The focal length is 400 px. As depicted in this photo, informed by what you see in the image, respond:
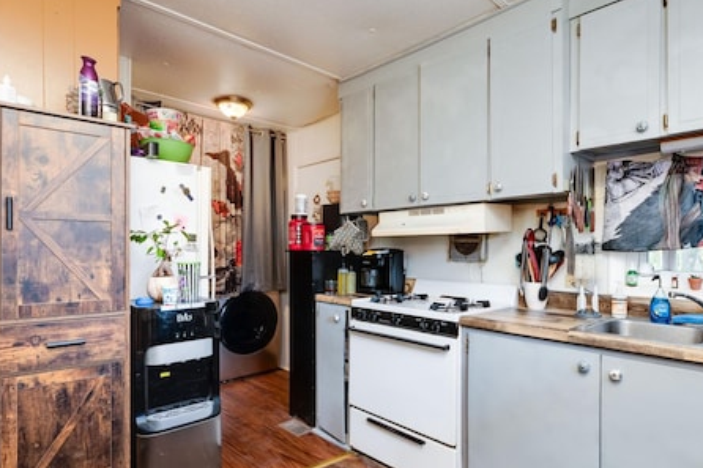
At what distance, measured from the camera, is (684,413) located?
1.37 m

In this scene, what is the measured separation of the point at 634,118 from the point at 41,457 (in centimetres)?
282

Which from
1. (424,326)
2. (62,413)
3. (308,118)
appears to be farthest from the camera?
(308,118)

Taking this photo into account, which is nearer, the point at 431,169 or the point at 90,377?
the point at 90,377

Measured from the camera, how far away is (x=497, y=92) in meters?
2.24

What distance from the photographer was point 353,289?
3098mm

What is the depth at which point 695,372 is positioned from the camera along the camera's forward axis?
135cm

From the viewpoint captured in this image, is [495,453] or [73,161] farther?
[495,453]

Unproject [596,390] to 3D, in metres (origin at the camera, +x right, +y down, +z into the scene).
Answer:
(1.02, 0.65, 1.58)

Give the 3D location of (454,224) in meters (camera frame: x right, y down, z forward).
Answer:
(0.65, -0.06, 2.45)

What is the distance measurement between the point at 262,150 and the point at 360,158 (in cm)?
163

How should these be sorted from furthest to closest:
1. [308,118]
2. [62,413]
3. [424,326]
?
[308,118], [424,326], [62,413]

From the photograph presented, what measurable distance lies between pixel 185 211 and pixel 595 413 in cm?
209

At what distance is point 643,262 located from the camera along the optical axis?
206 centimetres

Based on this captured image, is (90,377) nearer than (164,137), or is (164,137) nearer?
(90,377)

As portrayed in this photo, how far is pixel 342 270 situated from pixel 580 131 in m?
1.82

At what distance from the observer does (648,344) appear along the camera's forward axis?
1.44 metres

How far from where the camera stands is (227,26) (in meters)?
2.43

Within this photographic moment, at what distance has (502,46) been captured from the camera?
223cm

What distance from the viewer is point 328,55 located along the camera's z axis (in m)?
2.79

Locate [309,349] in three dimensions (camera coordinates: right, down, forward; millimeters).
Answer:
(-315, 893, 3052)

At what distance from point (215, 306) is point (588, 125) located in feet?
6.66

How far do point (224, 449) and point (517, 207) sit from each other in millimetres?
2549
